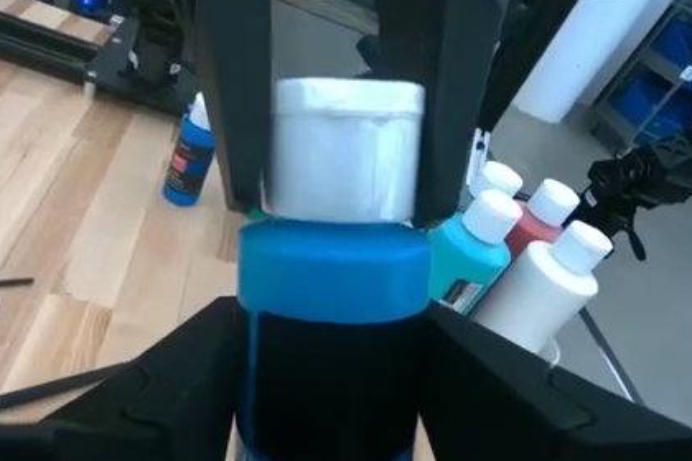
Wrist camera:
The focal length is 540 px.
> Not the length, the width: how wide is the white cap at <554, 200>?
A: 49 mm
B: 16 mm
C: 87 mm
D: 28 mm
D
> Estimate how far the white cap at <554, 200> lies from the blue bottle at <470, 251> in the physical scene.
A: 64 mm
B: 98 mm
B
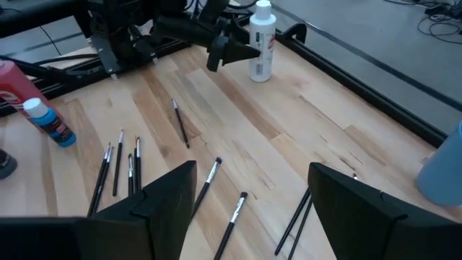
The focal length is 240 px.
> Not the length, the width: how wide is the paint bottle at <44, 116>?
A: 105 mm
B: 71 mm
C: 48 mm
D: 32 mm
D
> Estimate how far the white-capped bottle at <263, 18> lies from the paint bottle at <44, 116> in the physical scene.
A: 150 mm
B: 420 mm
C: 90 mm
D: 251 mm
B
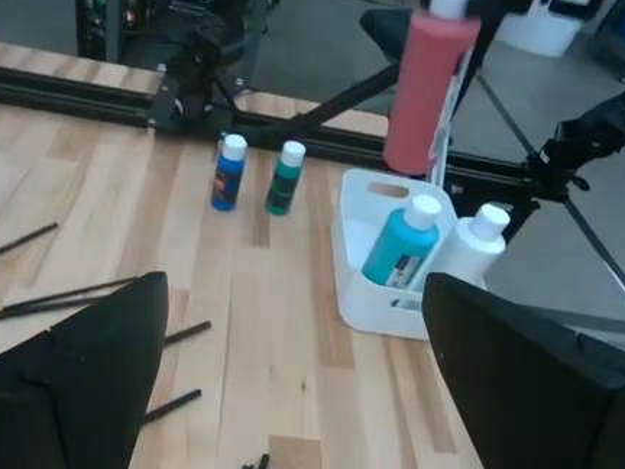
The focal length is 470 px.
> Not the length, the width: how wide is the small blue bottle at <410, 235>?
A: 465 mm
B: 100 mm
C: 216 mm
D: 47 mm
D
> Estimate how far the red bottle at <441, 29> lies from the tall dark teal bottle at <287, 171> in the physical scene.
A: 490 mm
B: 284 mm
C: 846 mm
B
